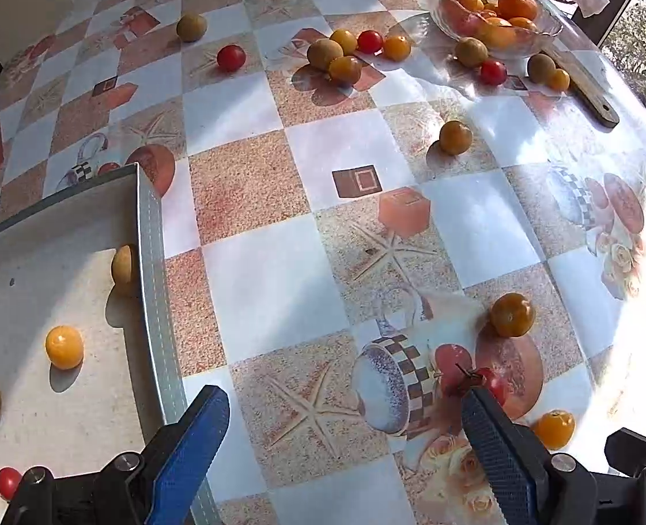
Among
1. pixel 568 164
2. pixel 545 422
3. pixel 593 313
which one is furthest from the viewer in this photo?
pixel 568 164

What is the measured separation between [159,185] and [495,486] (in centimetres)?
22.6

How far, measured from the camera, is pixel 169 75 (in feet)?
0.80

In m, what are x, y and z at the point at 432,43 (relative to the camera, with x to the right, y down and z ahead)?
(0.089, -0.190, 0.253)

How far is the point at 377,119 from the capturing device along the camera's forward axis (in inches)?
8.59

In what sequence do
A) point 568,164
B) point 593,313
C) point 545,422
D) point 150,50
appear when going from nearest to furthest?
point 545,422 < point 593,313 < point 568,164 < point 150,50

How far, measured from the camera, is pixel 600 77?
0.25 meters

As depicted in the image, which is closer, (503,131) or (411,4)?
(503,131)

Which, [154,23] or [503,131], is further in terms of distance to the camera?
[154,23]

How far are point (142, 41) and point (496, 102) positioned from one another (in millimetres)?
326

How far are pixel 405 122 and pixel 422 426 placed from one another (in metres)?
0.18

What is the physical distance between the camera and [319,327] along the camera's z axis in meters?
0.17

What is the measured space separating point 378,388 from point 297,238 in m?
0.09

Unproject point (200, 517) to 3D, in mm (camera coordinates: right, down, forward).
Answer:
(-55, 108, 118)

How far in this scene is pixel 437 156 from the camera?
0.21 m

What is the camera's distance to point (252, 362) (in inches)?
6.56

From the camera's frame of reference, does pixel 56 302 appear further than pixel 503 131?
No

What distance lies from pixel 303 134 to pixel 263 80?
6.4cm

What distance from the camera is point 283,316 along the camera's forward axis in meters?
0.17

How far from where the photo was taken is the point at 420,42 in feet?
0.83

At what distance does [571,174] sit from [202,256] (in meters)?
0.25

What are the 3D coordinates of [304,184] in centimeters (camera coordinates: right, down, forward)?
(-1.1, -4.5, 20.1)

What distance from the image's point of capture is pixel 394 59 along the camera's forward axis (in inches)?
9.37
